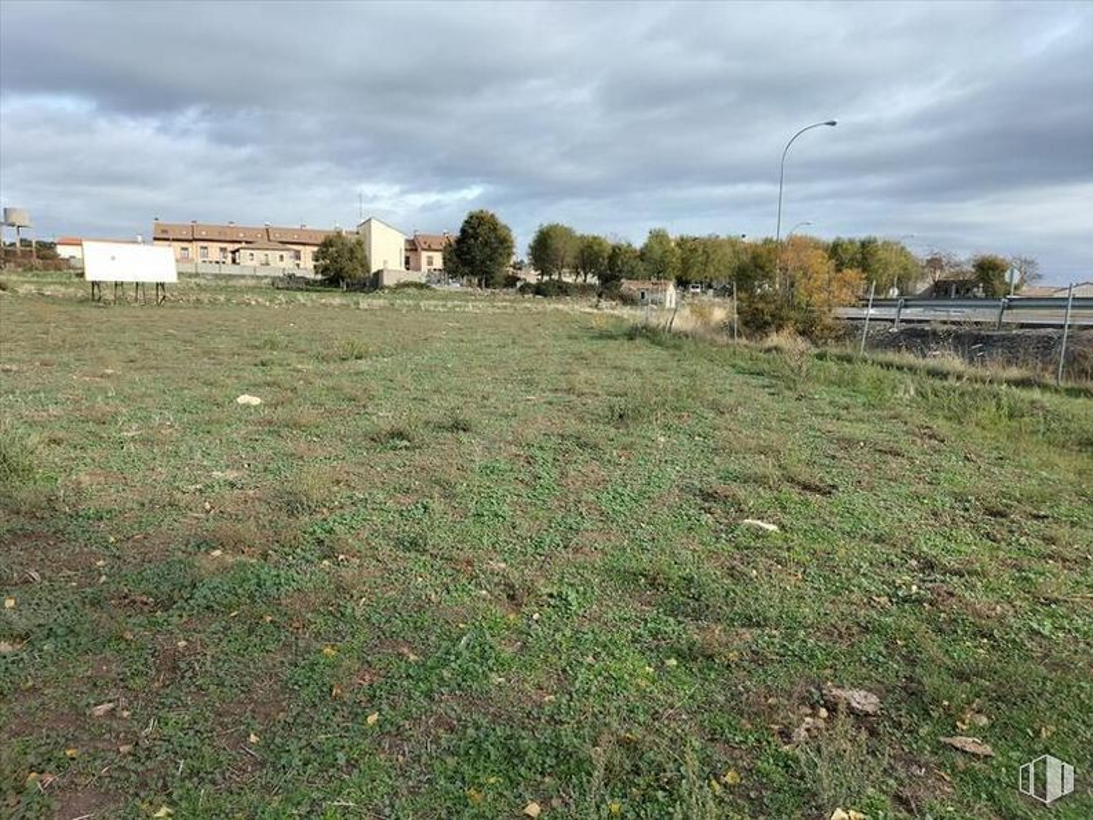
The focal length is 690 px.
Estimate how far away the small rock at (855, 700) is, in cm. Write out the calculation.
Endpoints: (822, 690), (881, 708)
Physical size ≈ 26.6 cm
Size in the image = √((881 - 822)² + (708 - 690)²) = 62 px
Depth = focal length · physical size / size in the image = 690 · 26.6 / 62 = 296.0 cm
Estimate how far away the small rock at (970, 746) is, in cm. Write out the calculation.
Endpoints: (941, 737), (994, 754)
Physical size ≈ 21.6 cm
Size in the image = √((994 - 941)² + (754 - 737)²) = 56 px
Depth = focal length · physical size / size in the image = 690 · 21.6 / 56 = 266.1 cm
